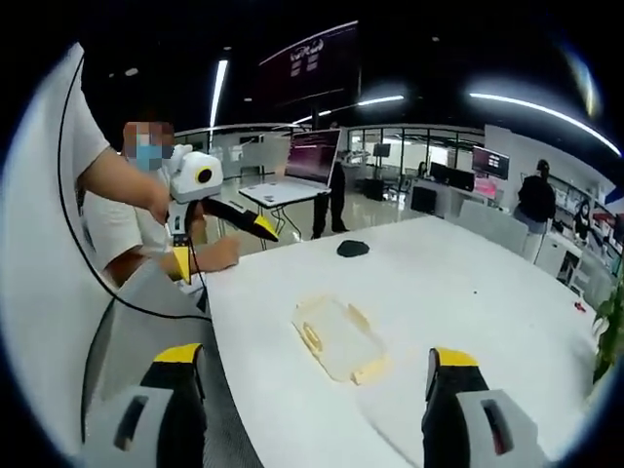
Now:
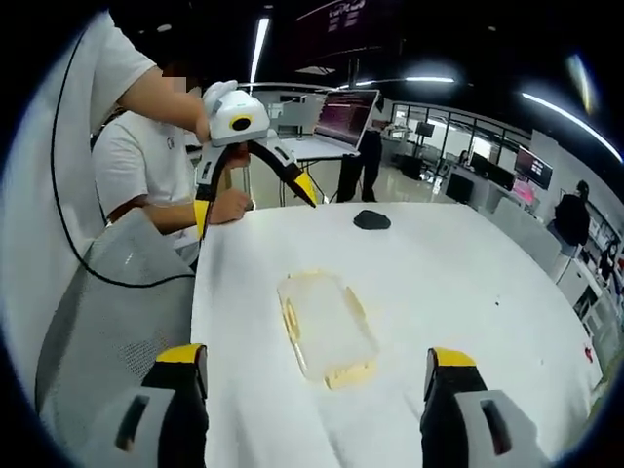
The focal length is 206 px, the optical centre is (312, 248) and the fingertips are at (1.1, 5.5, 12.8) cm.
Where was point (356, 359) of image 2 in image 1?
[371, 358]
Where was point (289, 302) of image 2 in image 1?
[306, 325]
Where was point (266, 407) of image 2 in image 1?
[309, 411]
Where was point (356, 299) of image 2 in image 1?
[359, 313]
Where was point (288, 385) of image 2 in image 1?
[322, 389]
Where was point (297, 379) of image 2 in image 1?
[327, 382]
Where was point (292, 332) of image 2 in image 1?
[314, 348]
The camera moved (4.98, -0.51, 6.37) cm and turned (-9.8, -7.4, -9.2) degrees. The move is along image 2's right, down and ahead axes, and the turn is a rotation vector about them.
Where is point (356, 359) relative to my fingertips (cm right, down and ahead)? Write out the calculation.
In image 1: (371, 358)
Lens distortion: too large to triangulate
Depth ~ 24.2 cm
Right of the camera ~ 5.9 cm
Down from the camera ~ 14.8 cm
Offset = (right, down, depth) - fingertips = (5.9, 14.8, 24.2) - (1.1, 5.5, 12.8) = (4.8, 9.3, 11.4) cm
Would closing now pinch that exact spot? no
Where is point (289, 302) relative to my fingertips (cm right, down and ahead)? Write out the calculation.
In image 1: (306, 325)
Lens distortion: small
With the camera's turn undone = (306, 325) rotated by (9.8, 7.4, 9.2) degrees = (323, 287)
Disparity in x = 323 - 289 = 34 px
Pixels from centre = 323 - 312 = 11 px
Depth = (focal length * move right - pixels from centre * move ahead) / disparity = (206 * 4.98 - 11 * 6.37) / 34 = (1025.88 - 70.07) / 34 = 955.81 / 34 = 28.1 cm
Right of the camera ~ -3.3 cm
Down from the camera ~ 7.7 cm
Offset = (right, down, depth) - fingertips = (-3.3, 7.7, 28.1) - (1.1, 5.5, 12.8) = (-4.4, 2.2, 15.3) cm
Would closing now pinch that exact spot? no
